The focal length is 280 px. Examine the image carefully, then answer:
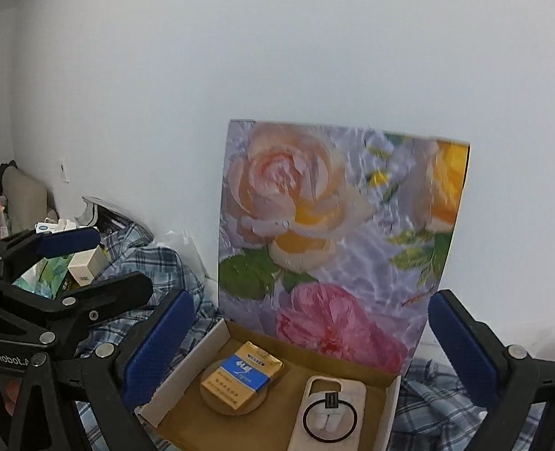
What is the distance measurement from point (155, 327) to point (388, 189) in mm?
243

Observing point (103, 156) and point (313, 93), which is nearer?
point (313, 93)

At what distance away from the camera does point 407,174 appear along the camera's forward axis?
0.812ft

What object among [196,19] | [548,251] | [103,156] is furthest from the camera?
[103,156]

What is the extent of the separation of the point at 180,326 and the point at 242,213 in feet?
0.899

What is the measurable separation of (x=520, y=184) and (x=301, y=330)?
0.320 m

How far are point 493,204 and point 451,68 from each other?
6.06 inches

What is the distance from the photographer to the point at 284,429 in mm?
250

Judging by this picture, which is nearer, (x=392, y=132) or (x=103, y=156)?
(x=392, y=132)

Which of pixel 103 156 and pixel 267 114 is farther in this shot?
pixel 103 156

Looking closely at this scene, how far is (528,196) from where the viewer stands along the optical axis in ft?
0.694

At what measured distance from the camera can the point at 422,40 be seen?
0.213 m

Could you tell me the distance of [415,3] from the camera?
197 mm

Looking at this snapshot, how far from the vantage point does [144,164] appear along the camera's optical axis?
498 mm

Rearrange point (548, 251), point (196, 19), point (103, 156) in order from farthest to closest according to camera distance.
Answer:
point (103, 156), point (196, 19), point (548, 251)

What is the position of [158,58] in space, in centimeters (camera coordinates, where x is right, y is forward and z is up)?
(-21.6, 39.2, 28.3)

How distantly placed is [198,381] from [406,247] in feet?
0.973

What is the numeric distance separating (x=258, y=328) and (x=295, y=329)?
6.4 cm

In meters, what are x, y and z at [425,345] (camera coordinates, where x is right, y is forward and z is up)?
(0.211, 0.342, -0.180)

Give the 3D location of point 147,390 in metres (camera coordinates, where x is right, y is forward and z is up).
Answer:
(-0.042, 0.070, -0.052)

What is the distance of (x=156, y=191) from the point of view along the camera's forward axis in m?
0.506

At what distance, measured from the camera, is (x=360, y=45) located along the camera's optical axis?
247 mm

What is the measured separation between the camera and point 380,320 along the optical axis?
0.943 ft
